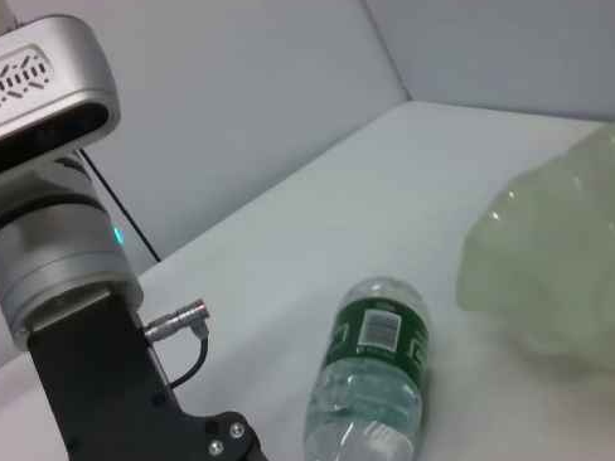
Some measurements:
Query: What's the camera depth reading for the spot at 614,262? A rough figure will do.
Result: 46 cm
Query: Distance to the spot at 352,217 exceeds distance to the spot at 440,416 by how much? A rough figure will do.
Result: 28 cm
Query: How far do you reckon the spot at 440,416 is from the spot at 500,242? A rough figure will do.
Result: 11 cm
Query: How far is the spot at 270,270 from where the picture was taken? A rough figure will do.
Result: 70 cm
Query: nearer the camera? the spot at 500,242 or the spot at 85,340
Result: the spot at 85,340
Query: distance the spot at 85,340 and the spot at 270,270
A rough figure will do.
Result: 38 cm
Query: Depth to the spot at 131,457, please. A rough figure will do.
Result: 29 cm
